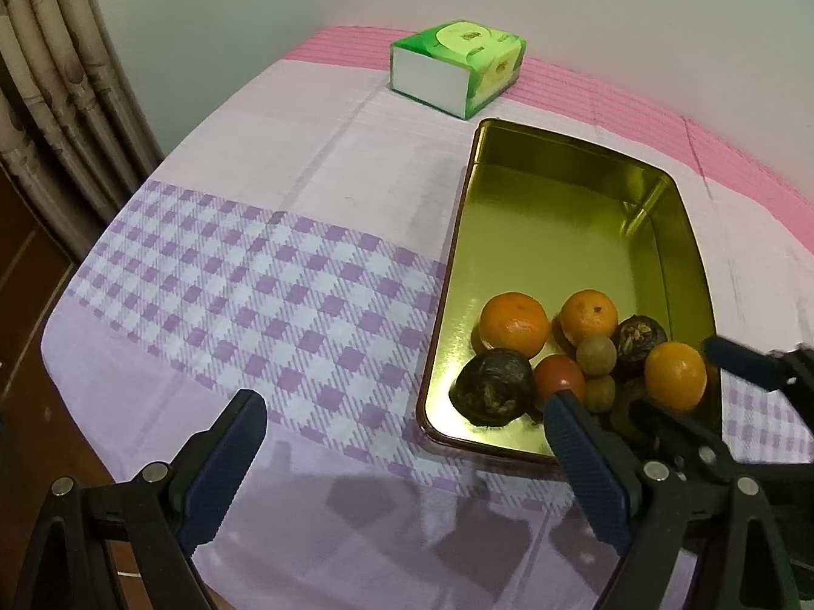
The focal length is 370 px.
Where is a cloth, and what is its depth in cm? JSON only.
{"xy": [278, 260], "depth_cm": 24.5}
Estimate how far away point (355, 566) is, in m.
0.154
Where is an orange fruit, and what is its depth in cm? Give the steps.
Location: (513, 320)
Opposite edges: (480, 315), (549, 331)
Size in the image = sqrt((549 - 480)**2 + (331 - 315)**2) = 71 px
Actual size ~ 4.0 cm
Distance from the camera = focal length * actual size / size in the image = 370 * 4.0 / 71 = 20.8 cm
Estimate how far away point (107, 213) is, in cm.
78.5
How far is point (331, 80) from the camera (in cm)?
37.5
